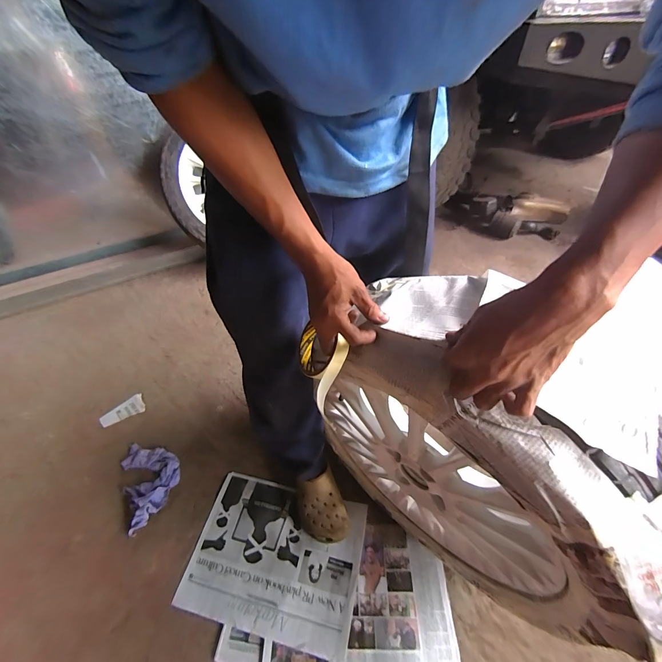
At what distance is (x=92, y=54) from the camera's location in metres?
1.15

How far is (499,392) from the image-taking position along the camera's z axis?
26.8cm

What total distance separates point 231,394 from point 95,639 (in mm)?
591

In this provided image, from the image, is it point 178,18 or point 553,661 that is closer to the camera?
point 178,18

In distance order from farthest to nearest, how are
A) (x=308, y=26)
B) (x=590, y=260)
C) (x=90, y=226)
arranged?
(x=90, y=226) > (x=590, y=260) > (x=308, y=26)

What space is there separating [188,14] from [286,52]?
83 mm

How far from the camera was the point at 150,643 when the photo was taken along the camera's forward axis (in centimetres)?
65.2

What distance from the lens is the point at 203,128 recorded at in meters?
0.28

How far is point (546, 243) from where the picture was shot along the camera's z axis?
153.5 centimetres

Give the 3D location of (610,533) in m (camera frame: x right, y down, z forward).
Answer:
(0.241, 0.174, 0.279)

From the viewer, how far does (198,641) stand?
0.65 metres

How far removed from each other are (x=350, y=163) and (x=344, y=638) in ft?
2.75

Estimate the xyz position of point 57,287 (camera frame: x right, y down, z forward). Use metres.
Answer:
(-1.205, -0.190, 1.428)

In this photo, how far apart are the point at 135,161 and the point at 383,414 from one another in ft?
5.37

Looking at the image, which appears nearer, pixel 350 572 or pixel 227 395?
pixel 350 572

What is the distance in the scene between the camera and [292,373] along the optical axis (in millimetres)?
479

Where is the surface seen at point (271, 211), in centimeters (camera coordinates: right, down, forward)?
(-6.0, -12.0, 32.7)

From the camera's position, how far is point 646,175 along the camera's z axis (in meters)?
0.21

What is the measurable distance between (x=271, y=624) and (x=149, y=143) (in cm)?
180.7

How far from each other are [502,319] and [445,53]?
190 millimetres

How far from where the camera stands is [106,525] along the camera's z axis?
31.85 inches

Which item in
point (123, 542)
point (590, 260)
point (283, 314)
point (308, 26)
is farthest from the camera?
point (123, 542)

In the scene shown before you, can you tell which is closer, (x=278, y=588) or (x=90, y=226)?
(x=278, y=588)
